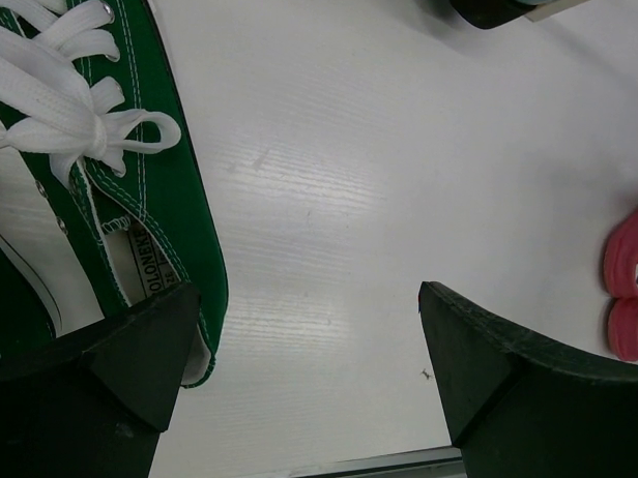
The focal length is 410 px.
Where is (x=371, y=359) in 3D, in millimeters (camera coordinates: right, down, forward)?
(42, 97, 322)

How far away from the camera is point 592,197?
445mm

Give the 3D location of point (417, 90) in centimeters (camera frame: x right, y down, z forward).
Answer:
(7.7, -11.6, 31.6)

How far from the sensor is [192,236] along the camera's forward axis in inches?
8.20

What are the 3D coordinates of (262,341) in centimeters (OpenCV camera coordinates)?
(-3.9, 7.0, 27.7)

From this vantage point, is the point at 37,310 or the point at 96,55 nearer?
the point at 96,55

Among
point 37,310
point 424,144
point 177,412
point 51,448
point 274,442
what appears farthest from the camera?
point 424,144

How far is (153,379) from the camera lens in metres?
0.112

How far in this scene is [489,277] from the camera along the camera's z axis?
37.8 centimetres

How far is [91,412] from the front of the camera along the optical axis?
0.083m

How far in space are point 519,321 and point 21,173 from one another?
0.425 meters

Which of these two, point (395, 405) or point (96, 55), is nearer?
point (96, 55)

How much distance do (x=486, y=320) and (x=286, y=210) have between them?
189mm

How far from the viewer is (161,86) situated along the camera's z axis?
0.659 ft

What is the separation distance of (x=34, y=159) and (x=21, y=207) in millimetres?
52

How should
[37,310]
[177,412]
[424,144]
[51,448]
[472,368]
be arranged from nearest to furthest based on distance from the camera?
[51,448] < [472,368] < [37,310] < [177,412] < [424,144]

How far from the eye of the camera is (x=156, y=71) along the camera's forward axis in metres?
0.200

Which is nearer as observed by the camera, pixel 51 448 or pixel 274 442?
pixel 51 448

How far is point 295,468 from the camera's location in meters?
0.299

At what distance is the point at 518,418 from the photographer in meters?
0.076

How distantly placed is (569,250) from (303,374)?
12.87 inches

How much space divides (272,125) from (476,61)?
197mm

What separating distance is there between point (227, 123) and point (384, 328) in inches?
7.69
